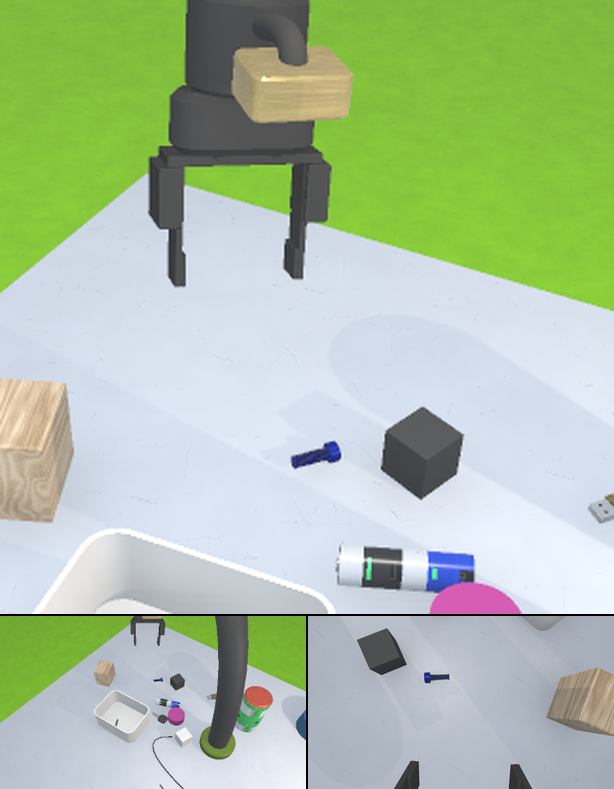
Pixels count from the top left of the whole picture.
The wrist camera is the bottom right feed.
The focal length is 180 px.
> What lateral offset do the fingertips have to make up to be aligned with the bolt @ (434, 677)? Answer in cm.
left by 3.5cm
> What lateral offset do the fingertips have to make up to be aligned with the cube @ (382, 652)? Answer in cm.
left by 8.3cm
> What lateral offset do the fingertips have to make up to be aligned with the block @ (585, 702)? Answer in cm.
right by 11.2cm
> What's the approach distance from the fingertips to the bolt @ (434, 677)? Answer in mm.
87mm
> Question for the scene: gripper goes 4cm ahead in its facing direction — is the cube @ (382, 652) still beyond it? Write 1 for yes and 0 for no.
1
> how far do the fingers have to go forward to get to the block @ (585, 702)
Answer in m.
0.049m
